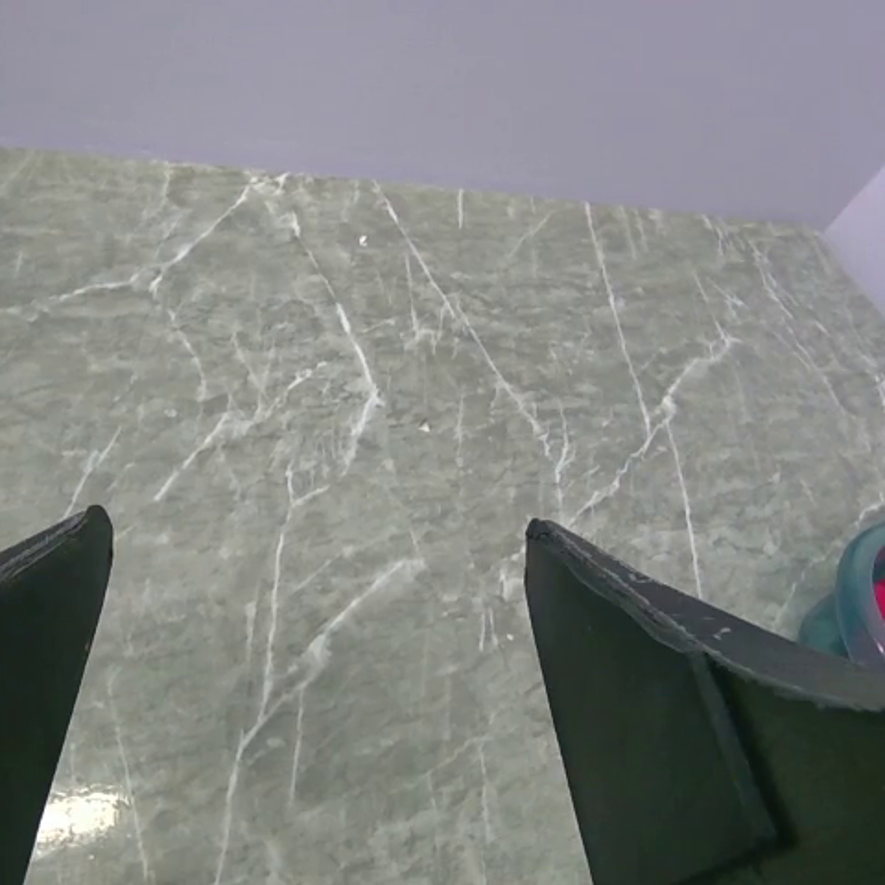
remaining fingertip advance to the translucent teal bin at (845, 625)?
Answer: Looks like 10.9 centimeters.
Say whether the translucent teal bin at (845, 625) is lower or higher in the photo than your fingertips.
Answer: The translucent teal bin at (845, 625) is lower in the photo.
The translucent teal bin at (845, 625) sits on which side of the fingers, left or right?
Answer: For the translucent teal bin at (845, 625), it's right.
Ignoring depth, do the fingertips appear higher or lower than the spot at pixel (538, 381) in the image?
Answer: The fingertips are lower in the image.
